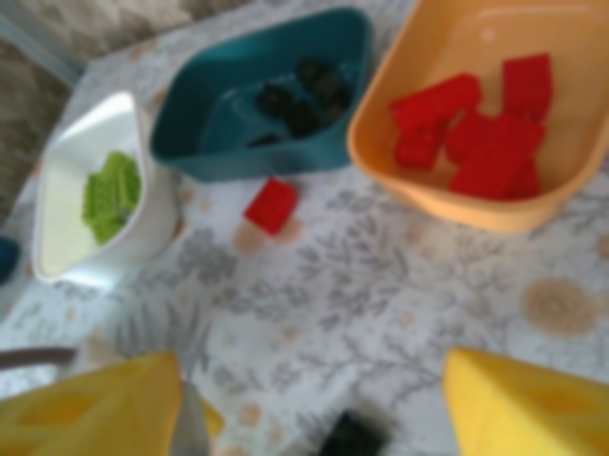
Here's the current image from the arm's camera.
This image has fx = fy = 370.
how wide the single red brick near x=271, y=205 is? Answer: 0.037 m
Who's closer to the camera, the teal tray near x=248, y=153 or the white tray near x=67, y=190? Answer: the teal tray
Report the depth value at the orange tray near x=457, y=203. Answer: 0.227 m
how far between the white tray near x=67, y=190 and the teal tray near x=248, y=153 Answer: 0.318 m
